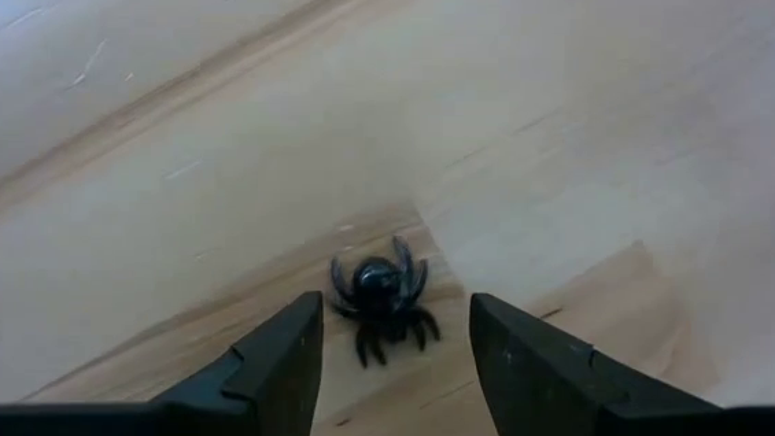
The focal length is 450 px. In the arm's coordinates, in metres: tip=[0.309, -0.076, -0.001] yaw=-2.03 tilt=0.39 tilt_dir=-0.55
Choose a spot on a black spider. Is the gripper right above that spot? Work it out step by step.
Black spider: at (382, 296)
Where the gripper would land: (395, 307)
Offset right in the picture ≈ -0.004 m
Offset up in the picture ≈ 0.003 m
Picture right, in the arm's axes = (cos(yaw), sin(yaw)) = (cos(-2.03), sin(-2.03)) = (-0.443, -0.896)
Picture up, in the arm's axes = (-sin(yaw), cos(yaw)) = (0.896, -0.443)
Move = offset right × picture right + offset up × picture up = -0.004 × (-0.443, -0.896) + 0.003 × (0.896, -0.443) = (0.004, 0.002) m
Goal = tip + move = (0.309, -0.076) + (0.004, 0.002) = (0.313, -0.074) m
Distance to move = √(0.004² + 0.002²) = 0.004 m
Lined up (within 0.02 m)? 0.004 < 0.02, so yes
